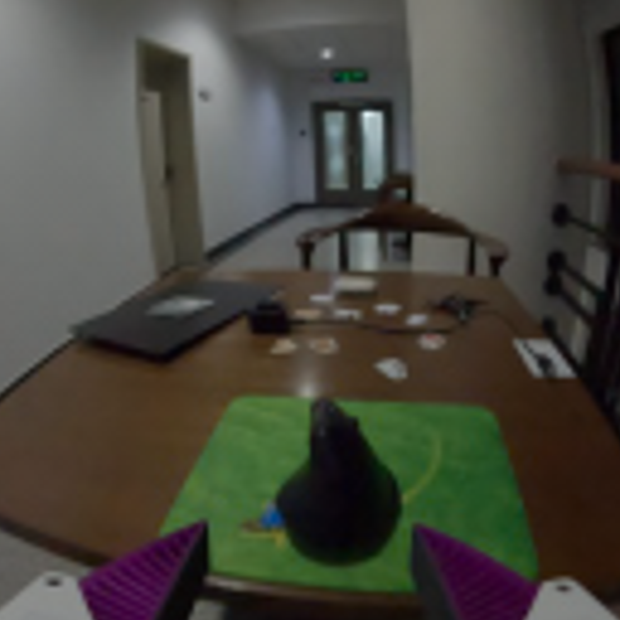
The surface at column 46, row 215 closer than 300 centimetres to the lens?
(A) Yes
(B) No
(A)
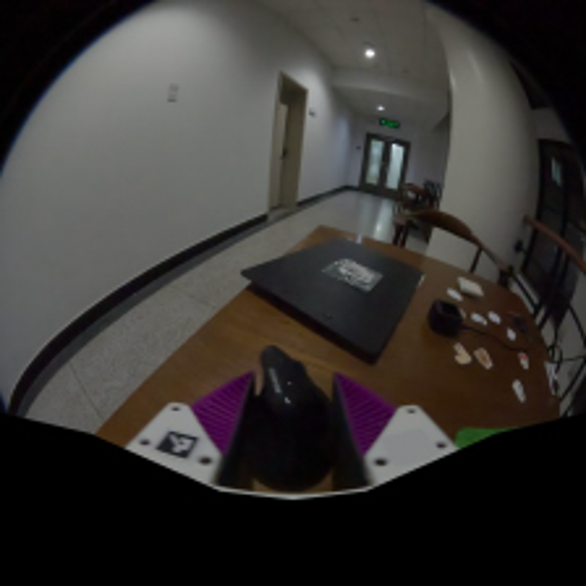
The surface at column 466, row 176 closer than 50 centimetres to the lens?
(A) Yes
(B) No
(B)
